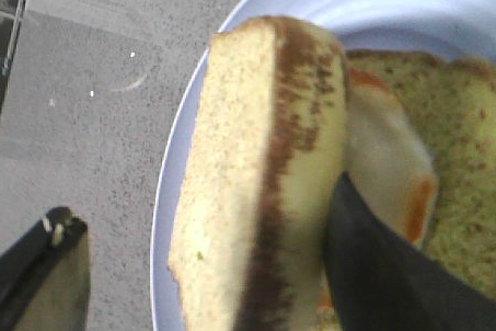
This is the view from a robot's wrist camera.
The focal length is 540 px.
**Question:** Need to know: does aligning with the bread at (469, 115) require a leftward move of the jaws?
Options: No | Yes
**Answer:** No

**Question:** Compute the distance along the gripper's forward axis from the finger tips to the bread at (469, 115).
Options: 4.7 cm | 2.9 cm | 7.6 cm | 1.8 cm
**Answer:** 4.7 cm

